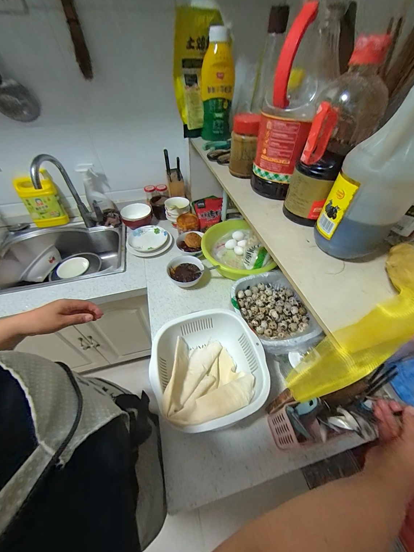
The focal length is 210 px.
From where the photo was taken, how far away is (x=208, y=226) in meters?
0.93

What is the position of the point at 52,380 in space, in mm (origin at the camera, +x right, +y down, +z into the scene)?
(-202, 136, 272)

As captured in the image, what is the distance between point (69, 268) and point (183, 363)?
2.585ft

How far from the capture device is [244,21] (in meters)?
0.56

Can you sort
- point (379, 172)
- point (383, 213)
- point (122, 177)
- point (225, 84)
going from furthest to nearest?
1. point (122, 177)
2. point (225, 84)
3. point (383, 213)
4. point (379, 172)

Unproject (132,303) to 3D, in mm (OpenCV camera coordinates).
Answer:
(-307, 110, 854)

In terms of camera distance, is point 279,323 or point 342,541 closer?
point 342,541

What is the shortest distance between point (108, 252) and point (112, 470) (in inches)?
39.35

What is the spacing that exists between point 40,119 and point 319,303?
1.09m

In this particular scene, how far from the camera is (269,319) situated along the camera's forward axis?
64.6cm

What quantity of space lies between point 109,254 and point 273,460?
3.525 feet

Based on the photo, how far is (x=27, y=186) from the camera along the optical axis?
0.87 meters

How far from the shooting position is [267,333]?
0.61 meters

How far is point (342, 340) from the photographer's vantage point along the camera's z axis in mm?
223

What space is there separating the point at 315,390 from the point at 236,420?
275mm

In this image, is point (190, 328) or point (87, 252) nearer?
point (190, 328)

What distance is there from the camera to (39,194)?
0.88m

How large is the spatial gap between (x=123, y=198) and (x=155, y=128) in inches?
15.57

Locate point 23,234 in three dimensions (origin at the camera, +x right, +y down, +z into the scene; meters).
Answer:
(-0.877, -0.202, 0.972)

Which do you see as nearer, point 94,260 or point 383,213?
point 383,213

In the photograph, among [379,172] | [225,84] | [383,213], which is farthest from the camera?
[225,84]

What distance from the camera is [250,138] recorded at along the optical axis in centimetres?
41.4

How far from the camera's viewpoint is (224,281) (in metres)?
0.81
